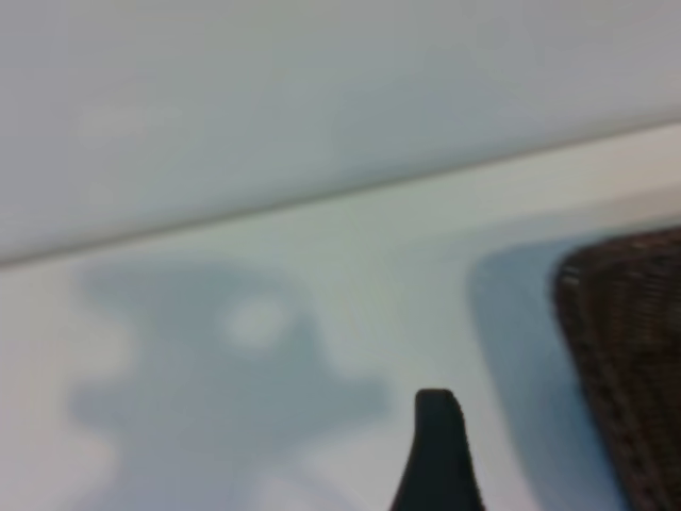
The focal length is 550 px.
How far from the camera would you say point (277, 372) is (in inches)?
15.21

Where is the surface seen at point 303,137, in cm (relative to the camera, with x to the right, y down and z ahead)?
(-3.7, -8.7, 46.4)

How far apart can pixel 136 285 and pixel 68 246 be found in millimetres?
97

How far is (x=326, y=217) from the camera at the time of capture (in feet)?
1.54

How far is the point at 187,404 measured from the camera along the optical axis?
37.6 cm

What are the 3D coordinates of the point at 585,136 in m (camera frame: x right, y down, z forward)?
(0.239, -0.105, 0.554)

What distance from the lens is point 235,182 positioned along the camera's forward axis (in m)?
0.49

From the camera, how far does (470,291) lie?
0.43 meters

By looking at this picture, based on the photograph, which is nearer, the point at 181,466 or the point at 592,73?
the point at 181,466

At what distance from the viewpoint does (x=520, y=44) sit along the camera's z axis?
1.457ft

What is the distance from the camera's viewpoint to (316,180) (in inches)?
19.97

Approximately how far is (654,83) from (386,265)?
316mm

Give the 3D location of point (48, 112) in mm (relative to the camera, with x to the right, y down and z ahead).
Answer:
(-208, -90, 386)

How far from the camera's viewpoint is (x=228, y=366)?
1.275 ft

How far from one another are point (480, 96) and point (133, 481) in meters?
0.40

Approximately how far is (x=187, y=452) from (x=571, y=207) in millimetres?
362

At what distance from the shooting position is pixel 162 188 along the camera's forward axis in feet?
1.55

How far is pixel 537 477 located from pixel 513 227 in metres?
0.20

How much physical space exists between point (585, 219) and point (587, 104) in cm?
12.2
